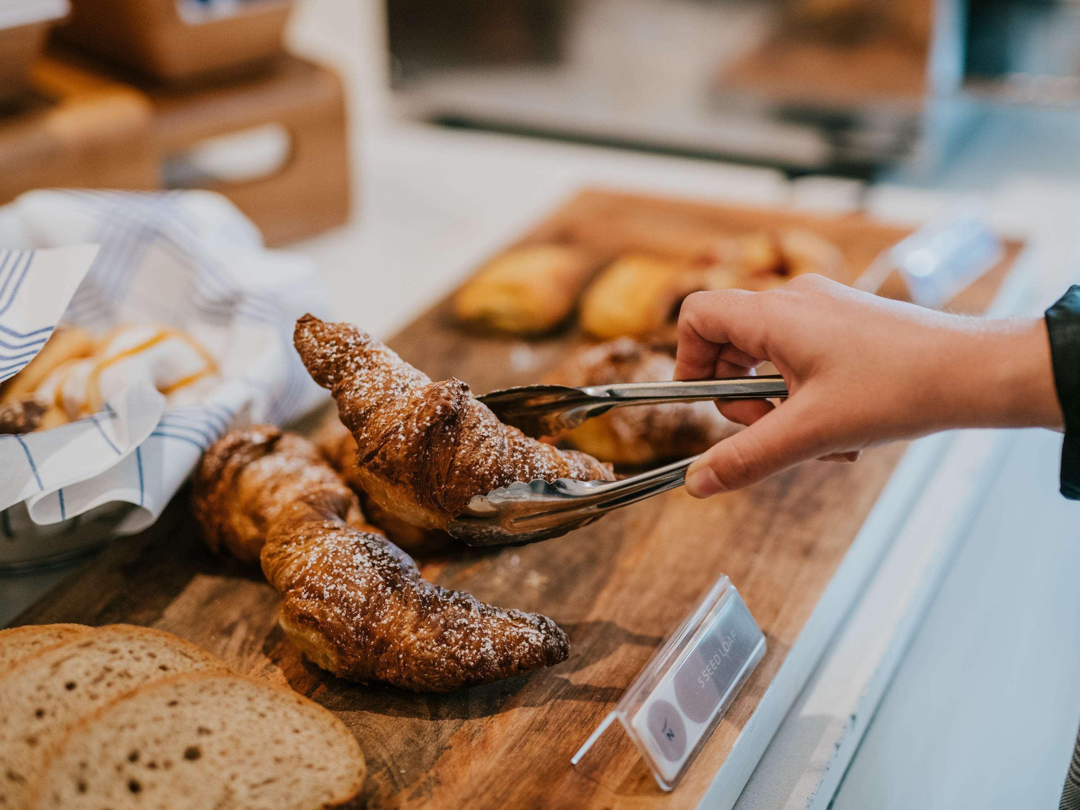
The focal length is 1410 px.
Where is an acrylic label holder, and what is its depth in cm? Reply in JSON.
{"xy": [678, 693], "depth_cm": 55.7}
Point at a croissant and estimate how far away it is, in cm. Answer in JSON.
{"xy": [353, 575], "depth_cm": 58.9}
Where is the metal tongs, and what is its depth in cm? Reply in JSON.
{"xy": [572, 495], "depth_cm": 58.3}
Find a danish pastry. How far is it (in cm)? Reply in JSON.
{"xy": [525, 288], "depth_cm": 85.2}
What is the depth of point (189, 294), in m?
0.78
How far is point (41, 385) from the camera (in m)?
0.70
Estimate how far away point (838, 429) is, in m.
0.53
